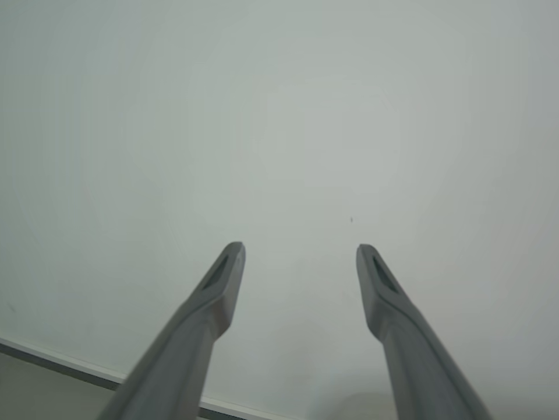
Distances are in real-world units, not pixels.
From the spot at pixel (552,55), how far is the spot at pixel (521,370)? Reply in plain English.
My estimate is 21.6 inches.
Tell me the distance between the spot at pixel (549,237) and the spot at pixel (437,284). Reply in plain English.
Somewhere around 7.8 inches.
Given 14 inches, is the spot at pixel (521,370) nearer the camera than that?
no
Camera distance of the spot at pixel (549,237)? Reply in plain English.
That's 16.7 inches.
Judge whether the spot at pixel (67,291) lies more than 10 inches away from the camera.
yes
